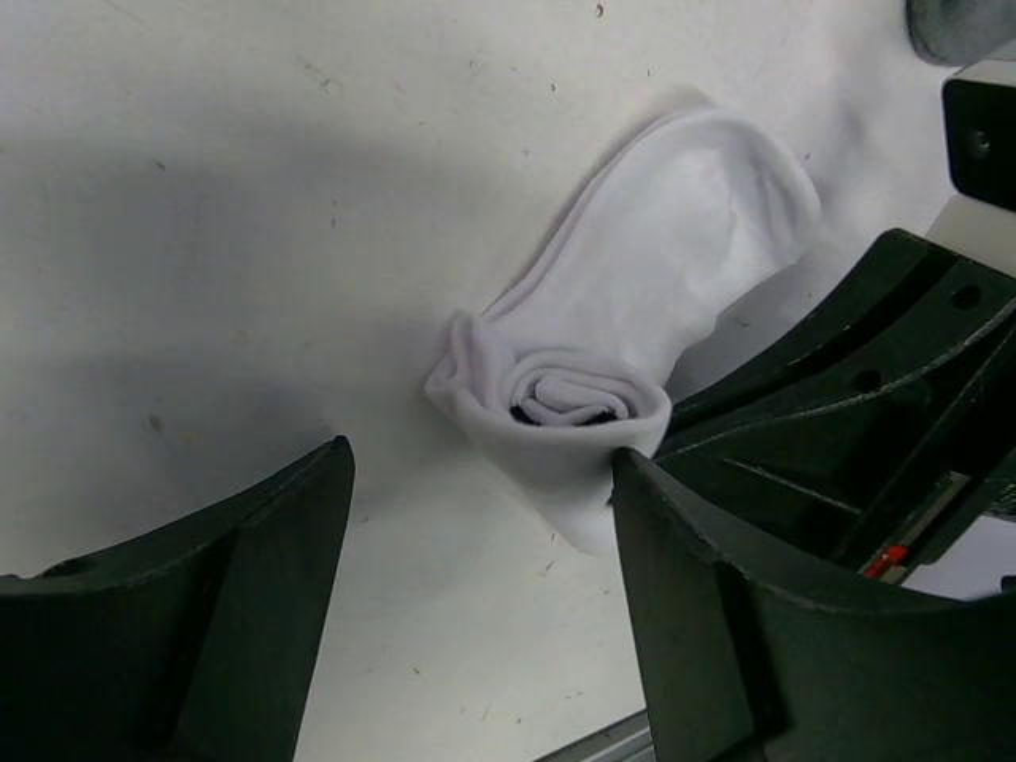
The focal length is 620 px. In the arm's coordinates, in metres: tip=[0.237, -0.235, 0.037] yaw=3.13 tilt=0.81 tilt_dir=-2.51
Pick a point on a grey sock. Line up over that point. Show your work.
Grey sock: at (954, 32)
Going straight down, the gripper lands at: (420, 418)
Offset right in the image: about 0.251 m
Offset up in the image: about 0.106 m
Image right, in the arm's axes = (cos(yaw), sin(yaw)) = (cos(3.13), sin(3.13)) = (-1.000, 0.012)
Image up, in the arm's axes = (-sin(yaw), cos(yaw)) = (-0.012, -1.000)
Move = offset right * image right + offset up * image up = 0.251 * (-1.000, 0.012) + 0.106 * (-0.012, -1.000) = (-0.252, -0.103) m
Target = tip + move = (0.237, -0.235) + (-0.252, -0.103) = (-0.015, -0.338) m
Length of the move = sqrt((-0.252)^2 + (-0.103)^2) = 0.272 m
Lined up before moving (within 0.02 m)? 0.272 >= 0.02, so no
